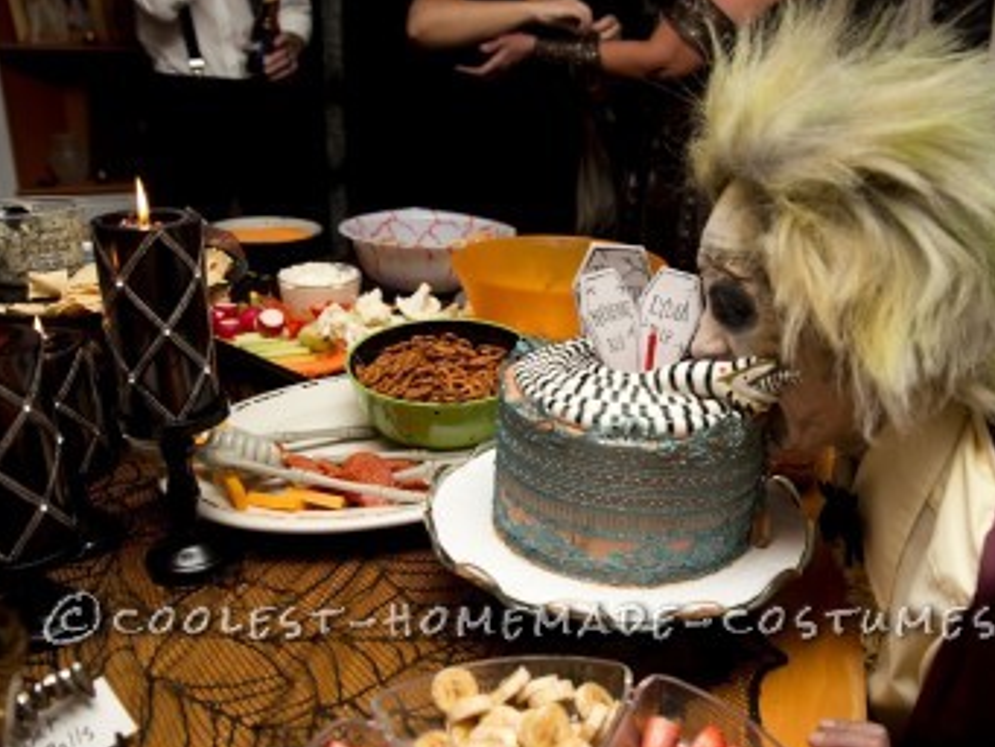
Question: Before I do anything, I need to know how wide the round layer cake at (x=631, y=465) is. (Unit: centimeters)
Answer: 18 cm wide.

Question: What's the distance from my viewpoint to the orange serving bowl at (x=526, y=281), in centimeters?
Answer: That's 129 cm.

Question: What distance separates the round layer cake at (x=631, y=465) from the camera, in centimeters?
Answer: Estimated at 76 cm.

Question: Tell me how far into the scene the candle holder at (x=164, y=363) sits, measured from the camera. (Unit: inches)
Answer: About 32 in.

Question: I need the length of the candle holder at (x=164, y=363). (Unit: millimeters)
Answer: It comes to about 263 mm.

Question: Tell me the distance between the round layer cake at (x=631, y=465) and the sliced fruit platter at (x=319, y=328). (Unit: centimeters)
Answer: Roughly 60 cm in a straight line.

